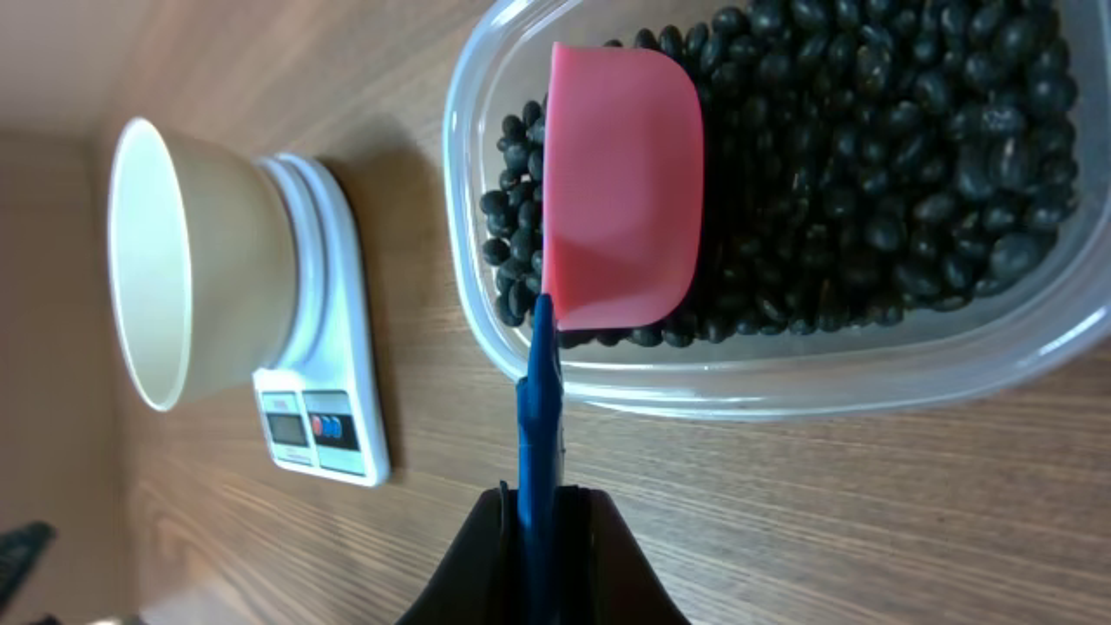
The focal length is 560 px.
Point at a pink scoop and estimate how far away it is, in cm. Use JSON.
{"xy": [622, 138], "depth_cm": 12.8}
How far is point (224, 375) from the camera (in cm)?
31.4
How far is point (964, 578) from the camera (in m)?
0.156
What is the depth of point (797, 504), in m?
0.186
